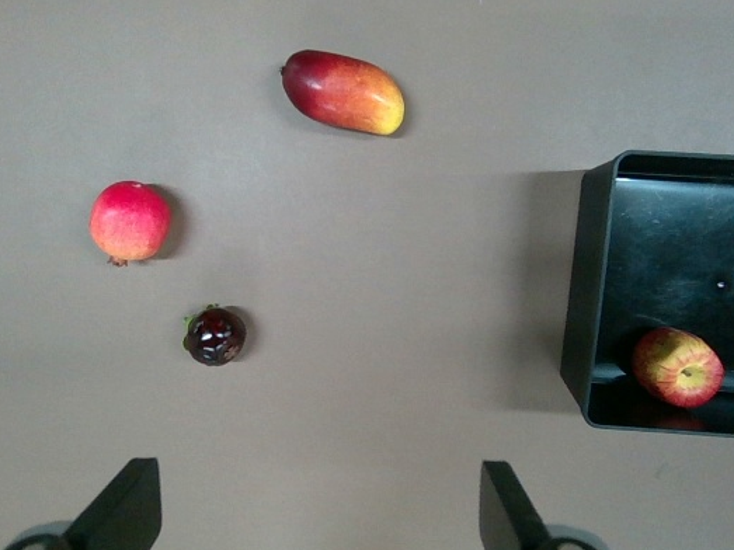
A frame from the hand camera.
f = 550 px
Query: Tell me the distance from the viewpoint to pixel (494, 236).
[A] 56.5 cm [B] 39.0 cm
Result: A
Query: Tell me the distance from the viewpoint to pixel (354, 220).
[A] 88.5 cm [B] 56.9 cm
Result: B
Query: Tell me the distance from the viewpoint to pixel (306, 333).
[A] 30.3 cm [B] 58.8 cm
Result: B
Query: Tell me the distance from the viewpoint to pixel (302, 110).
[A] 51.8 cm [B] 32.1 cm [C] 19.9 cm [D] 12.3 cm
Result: A
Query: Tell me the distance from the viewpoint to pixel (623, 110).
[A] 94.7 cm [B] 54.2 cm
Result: B
